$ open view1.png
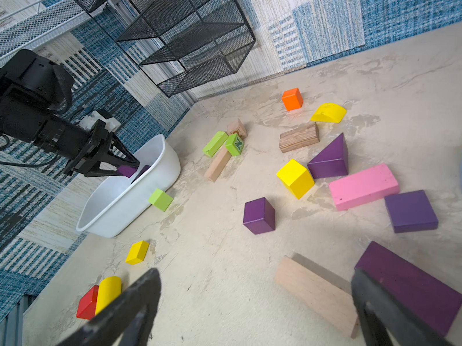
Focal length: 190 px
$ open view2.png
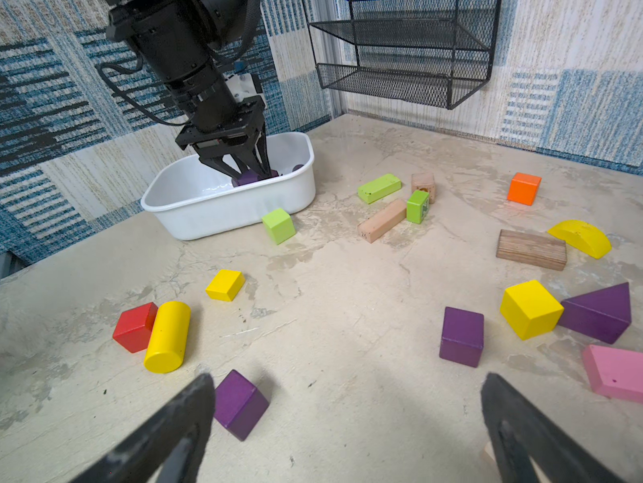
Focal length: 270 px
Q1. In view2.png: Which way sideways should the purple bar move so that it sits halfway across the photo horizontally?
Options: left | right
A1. left

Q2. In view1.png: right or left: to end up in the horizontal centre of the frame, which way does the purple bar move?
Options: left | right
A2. left

